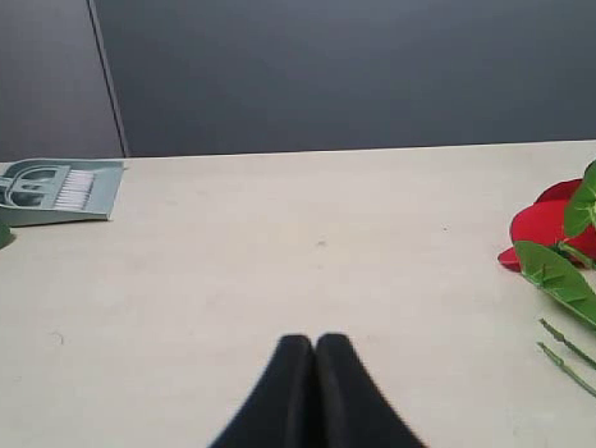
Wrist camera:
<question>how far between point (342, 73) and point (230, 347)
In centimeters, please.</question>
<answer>61.0</answer>
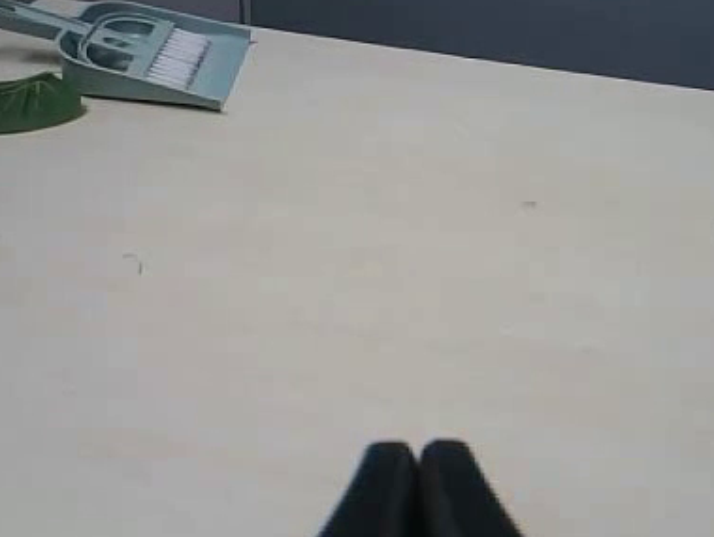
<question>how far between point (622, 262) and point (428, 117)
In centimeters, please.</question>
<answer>18.2</answer>
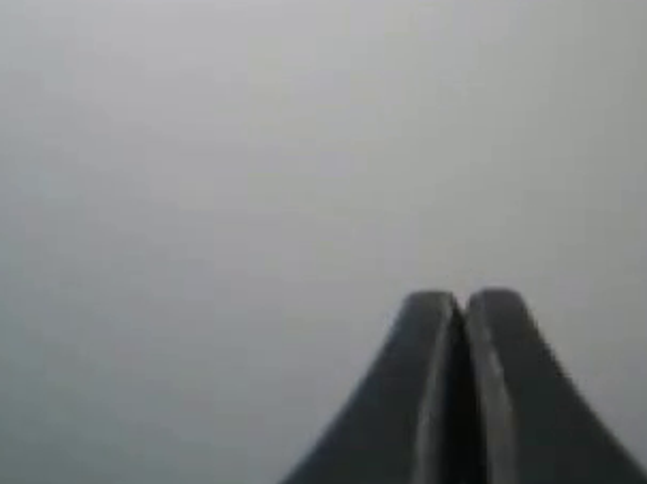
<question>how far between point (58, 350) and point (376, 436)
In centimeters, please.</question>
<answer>80.8</answer>
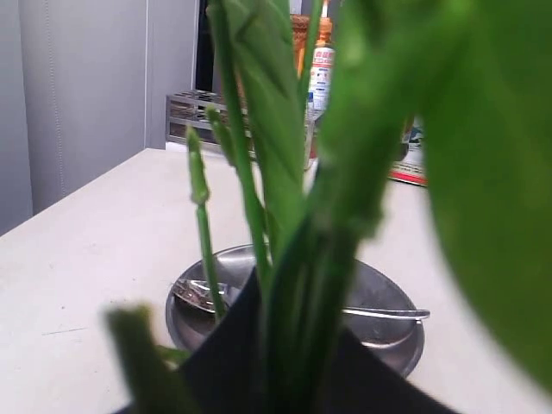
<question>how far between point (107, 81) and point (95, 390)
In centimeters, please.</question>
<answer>110.3</answer>
